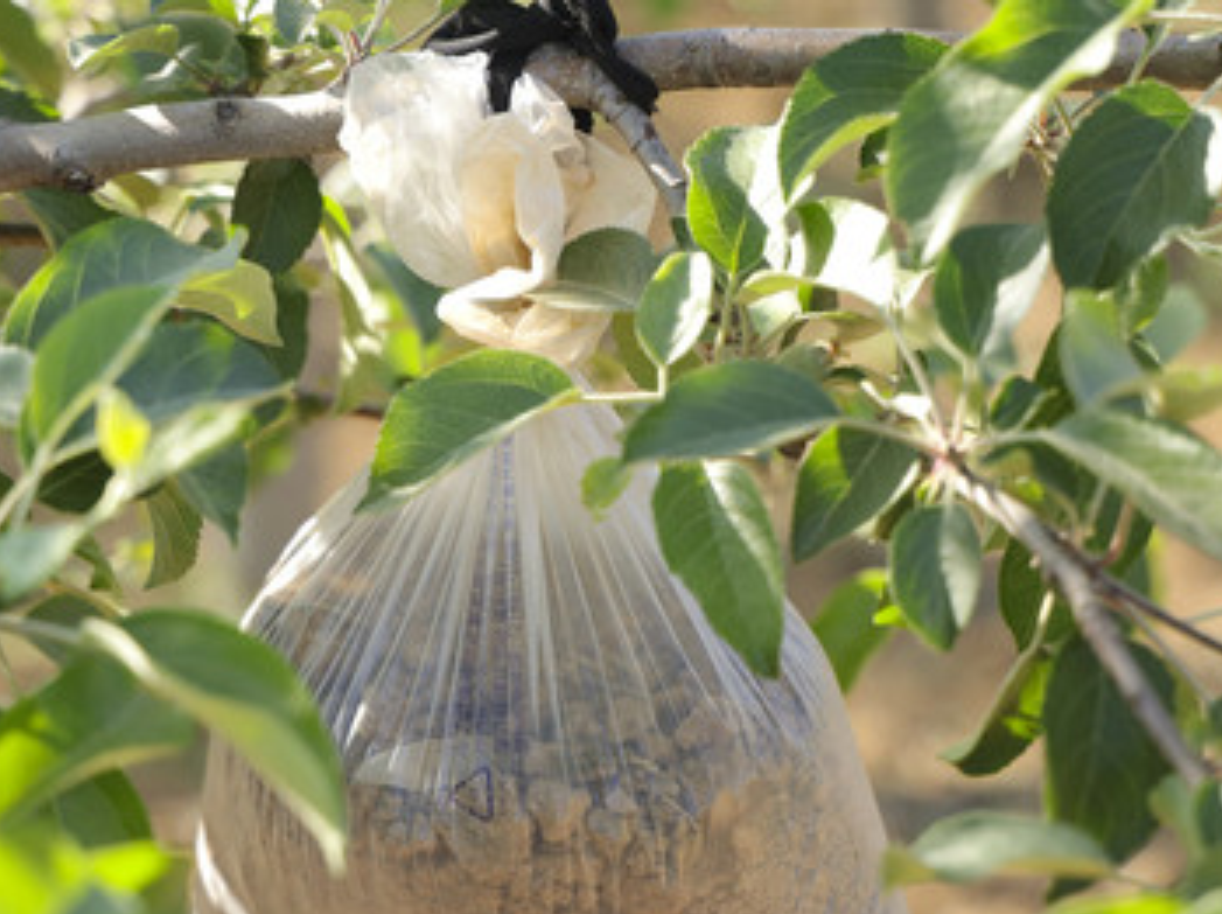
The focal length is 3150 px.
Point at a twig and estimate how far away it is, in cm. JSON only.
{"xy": [1090, 621], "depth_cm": 81.4}
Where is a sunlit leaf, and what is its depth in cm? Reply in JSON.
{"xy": [239, 705], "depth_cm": 73.3}
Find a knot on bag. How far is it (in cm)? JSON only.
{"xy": [488, 194], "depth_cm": 100.4}
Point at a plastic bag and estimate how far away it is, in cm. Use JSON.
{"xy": [565, 730], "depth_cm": 107.0}
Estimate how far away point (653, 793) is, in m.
1.05
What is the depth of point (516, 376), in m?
0.92
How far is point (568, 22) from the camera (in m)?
1.04
